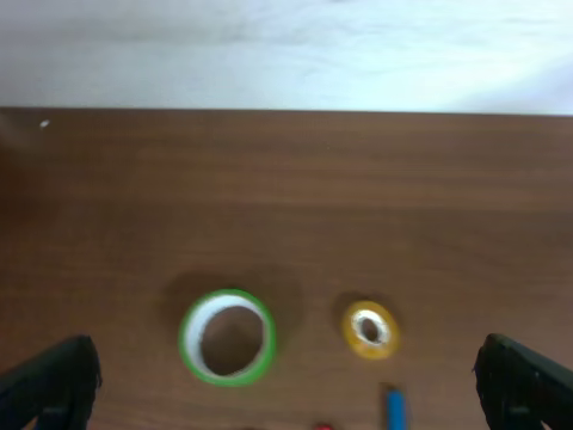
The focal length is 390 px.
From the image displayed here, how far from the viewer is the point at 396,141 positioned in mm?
523

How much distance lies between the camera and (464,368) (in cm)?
39.5

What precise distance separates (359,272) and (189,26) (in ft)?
1.12

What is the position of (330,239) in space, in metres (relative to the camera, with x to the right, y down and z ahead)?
(0.053, 0.029, 0.466)

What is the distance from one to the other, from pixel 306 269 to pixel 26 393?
388mm

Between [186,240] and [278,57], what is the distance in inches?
9.86

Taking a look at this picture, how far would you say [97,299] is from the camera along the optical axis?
449 millimetres

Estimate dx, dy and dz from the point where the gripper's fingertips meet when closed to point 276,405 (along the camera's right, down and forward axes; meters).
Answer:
(-0.010, 0.158, 0.294)

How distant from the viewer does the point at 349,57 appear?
46.9 centimetres

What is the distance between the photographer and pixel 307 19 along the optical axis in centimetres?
42.5

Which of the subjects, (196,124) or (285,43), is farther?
(196,124)

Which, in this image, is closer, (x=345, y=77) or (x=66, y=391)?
(x=66, y=391)

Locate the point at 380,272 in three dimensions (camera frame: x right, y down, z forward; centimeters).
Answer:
(10.8, 6.7, 44.5)

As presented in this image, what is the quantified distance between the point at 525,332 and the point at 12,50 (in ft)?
2.28

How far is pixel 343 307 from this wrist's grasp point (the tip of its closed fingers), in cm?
34.7

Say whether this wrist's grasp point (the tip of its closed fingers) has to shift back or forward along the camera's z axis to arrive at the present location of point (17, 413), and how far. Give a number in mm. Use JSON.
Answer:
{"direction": "back", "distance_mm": 27}

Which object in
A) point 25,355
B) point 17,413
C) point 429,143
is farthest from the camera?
point 429,143

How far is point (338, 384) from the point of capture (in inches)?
15.55

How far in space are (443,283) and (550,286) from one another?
0.392ft

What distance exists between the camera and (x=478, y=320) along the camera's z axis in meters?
0.41

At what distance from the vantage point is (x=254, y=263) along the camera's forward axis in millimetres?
458

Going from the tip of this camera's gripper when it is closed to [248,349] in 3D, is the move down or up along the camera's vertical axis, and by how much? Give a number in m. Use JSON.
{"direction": "down", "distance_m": 0.110}

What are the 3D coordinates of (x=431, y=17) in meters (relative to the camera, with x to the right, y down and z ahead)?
(0.156, -0.213, 0.413)

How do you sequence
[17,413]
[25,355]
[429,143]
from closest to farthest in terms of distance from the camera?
[17,413], [25,355], [429,143]

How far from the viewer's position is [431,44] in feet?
1.46

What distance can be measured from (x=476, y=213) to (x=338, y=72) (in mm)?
246
